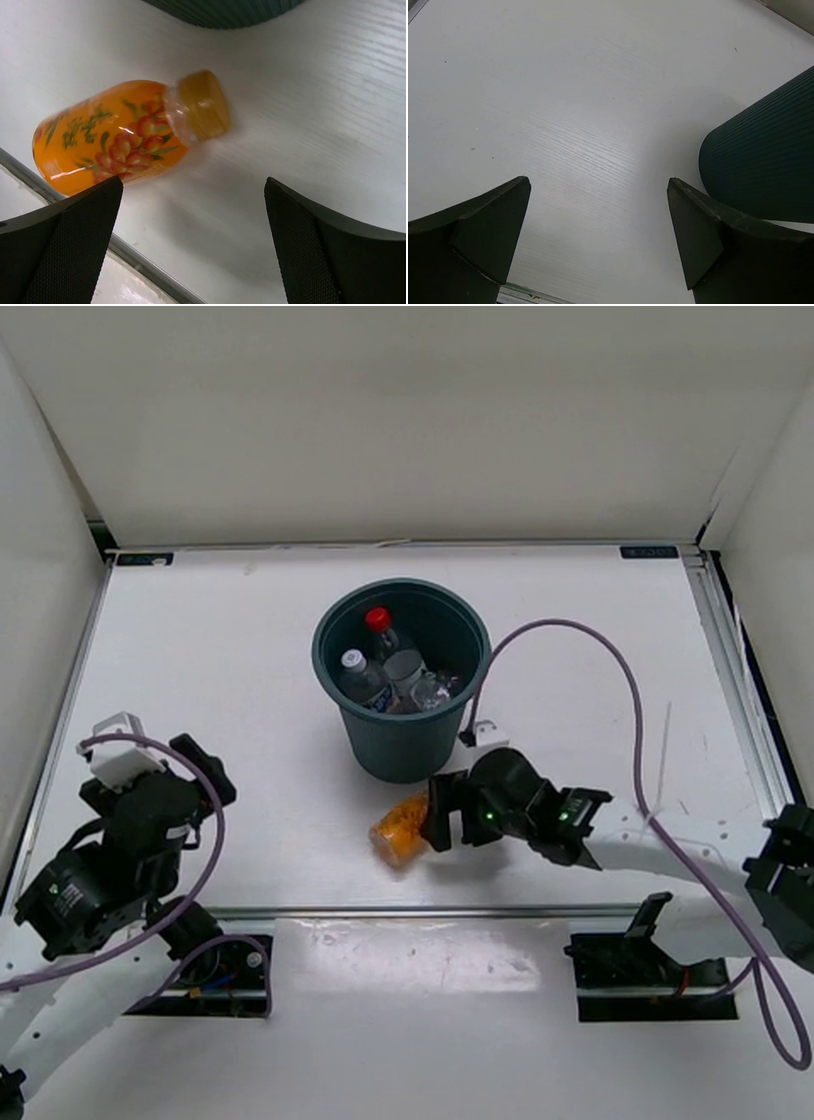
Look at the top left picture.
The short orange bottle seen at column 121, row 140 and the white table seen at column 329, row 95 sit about 4.6 in from each other.
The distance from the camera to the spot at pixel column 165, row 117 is 5.0 in.
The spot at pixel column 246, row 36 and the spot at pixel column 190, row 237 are 5.8 in apart.
